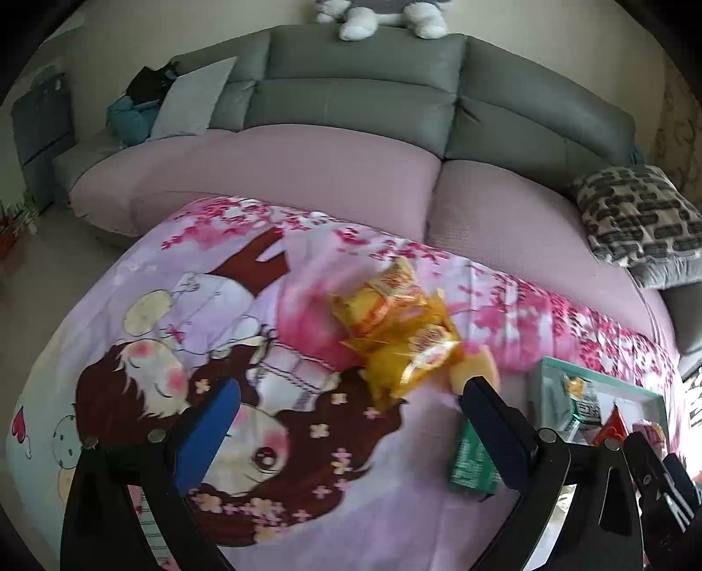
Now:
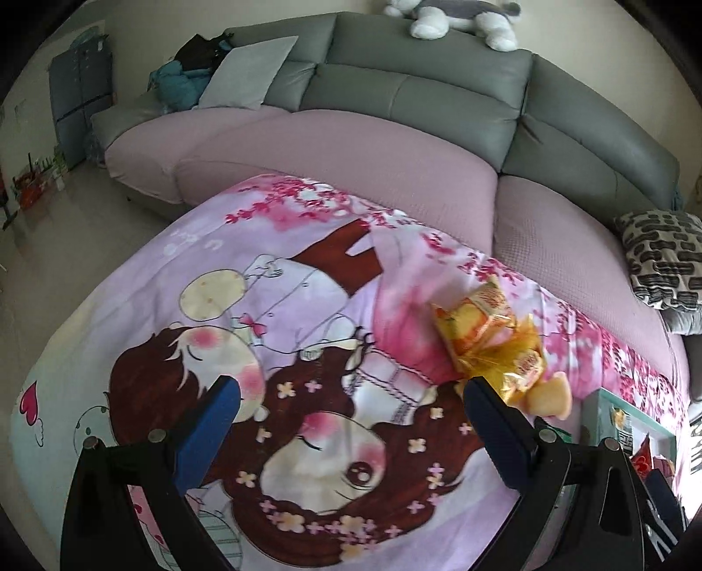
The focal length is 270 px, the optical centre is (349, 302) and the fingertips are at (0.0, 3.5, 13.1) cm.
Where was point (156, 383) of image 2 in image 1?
[107, 391]
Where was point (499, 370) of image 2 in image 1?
[391, 349]
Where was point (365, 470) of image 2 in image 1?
[269, 455]
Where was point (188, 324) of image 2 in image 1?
[129, 339]
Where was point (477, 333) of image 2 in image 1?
[375, 315]
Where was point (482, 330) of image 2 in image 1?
[382, 312]
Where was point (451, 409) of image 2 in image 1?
[354, 394]
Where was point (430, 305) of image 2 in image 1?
[329, 295]
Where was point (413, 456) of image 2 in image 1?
[316, 441]
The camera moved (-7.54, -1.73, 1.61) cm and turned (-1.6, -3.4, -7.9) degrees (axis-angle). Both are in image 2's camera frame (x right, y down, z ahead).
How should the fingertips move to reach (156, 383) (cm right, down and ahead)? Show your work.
Match in image 1: (107, 391)
Lens distortion: too large to triangulate
Depth: about 17.0 cm
Right of the camera: about -15.7 cm
Down from the camera: about 6.6 cm
Offset = (right, down, depth) - fingertips = (-15.7, 6.6, 17.0) - (0.0, 3.5, 13.1) = (-15.7, 3.1, 3.9) cm
Would the fingertips close on that exact spot? no
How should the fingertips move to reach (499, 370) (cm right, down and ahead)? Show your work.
Match in image 1: (391, 349)
Lens distortion: too large to triangulate
Depth: about 17.8 cm
Right of the camera: about 11.4 cm
Down from the camera: about 5.2 cm
Offset = (right, down, depth) - fingertips = (11.4, 5.2, 17.8) - (0.0, 3.5, 13.1) = (11.4, 1.7, 4.7) cm
Would the fingertips close on that exact spot? no
